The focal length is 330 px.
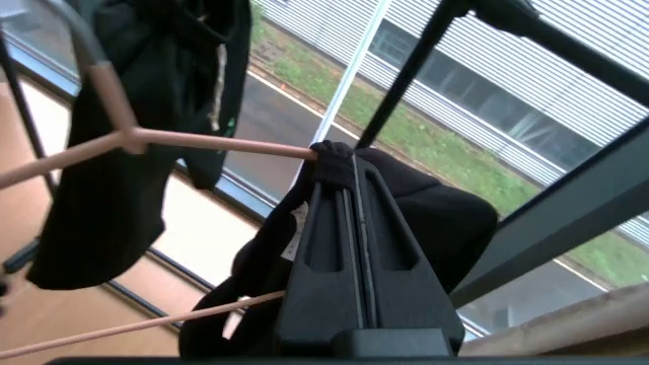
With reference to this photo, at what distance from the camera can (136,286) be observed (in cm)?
115.0

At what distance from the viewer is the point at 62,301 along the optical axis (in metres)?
1.048

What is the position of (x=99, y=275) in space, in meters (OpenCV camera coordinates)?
(-0.371, 0.151, 0.539)

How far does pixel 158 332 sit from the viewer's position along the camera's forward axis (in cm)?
108.6

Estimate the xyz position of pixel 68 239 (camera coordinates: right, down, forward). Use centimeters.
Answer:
(-36.8, 8.0, 46.8)

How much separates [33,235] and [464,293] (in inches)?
59.25

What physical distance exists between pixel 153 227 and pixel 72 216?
16.4 centimetres

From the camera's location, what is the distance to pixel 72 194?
1.426ft

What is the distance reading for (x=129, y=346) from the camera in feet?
3.411

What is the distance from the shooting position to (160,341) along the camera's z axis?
3.527 ft

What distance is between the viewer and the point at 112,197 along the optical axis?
458 mm

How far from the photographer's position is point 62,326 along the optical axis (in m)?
1.010

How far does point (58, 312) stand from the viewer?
102.6 centimetres

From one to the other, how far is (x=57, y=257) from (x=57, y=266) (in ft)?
0.061

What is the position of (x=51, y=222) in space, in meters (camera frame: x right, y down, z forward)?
(-0.374, 0.052, 0.445)

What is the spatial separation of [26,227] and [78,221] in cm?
97.4
